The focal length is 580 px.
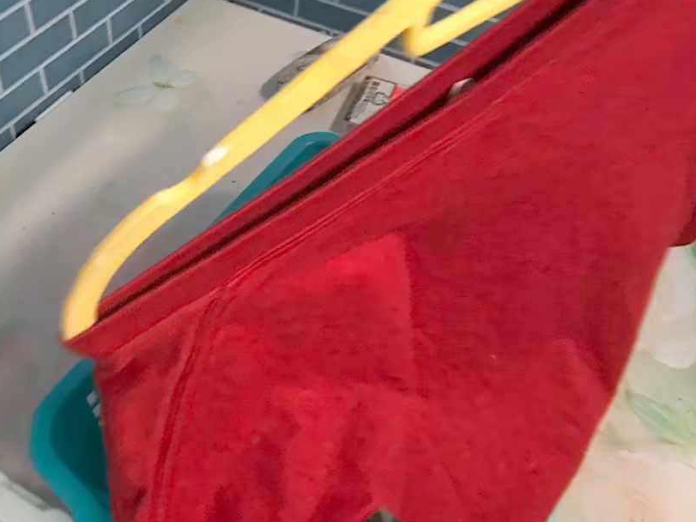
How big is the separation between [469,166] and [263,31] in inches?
24.47

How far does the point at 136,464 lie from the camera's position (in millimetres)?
250

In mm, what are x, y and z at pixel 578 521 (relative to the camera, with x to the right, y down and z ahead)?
(148, 166, 485)

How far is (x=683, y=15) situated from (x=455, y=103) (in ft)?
0.287

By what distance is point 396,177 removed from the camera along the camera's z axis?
22.1cm

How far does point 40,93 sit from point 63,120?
0.049 metres

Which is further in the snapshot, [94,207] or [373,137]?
[94,207]

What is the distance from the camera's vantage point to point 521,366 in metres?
0.341

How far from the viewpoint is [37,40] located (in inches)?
22.76

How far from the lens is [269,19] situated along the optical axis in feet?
2.617

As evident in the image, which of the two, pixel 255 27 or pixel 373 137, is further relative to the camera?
pixel 255 27

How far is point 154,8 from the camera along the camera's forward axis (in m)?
0.764

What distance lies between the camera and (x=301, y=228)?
0.211 meters

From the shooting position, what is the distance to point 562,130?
25.2 centimetres

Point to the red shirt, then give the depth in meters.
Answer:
(398, 358), 0.316 meters

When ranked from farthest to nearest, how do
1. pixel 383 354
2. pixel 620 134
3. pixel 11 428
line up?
pixel 11 428 → pixel 383 354 → pixel 620 134

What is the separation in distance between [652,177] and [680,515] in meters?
0.306

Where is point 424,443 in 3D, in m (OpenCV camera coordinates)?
(0.033, 0.086, 0.332)
